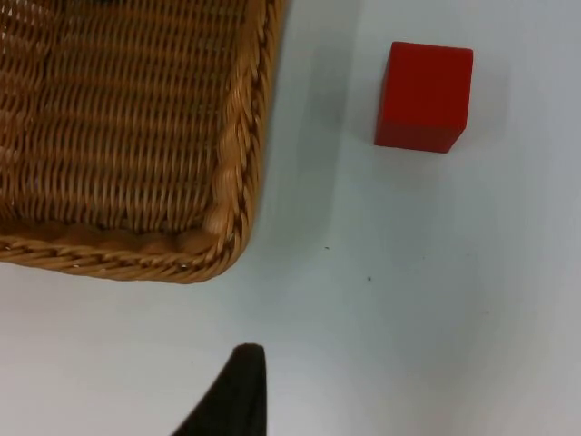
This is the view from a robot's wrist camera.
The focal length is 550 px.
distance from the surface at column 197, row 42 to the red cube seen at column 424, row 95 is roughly 167 millimeters
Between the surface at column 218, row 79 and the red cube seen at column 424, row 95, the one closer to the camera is the red cube seen at column 424, row 95.
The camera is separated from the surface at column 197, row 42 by 394 millimeters.
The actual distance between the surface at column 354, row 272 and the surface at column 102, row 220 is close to 171 millimeters.
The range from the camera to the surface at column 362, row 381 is 347 millimeters.
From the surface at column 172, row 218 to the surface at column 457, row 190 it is 192 millimeters.
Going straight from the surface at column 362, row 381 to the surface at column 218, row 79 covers 225 millimeters.
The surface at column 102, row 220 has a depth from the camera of 371 millimeters.
